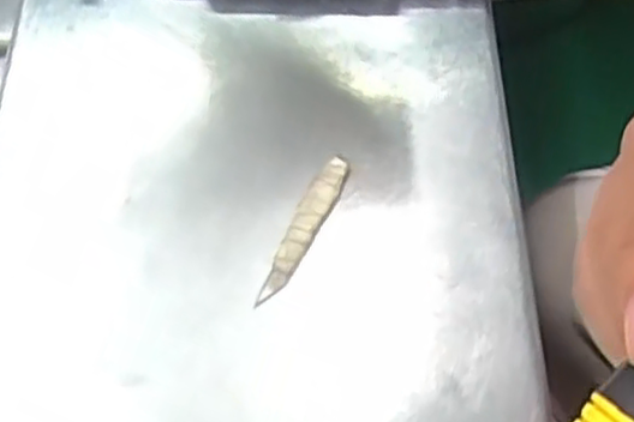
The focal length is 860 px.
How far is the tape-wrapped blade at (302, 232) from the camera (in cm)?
38.4
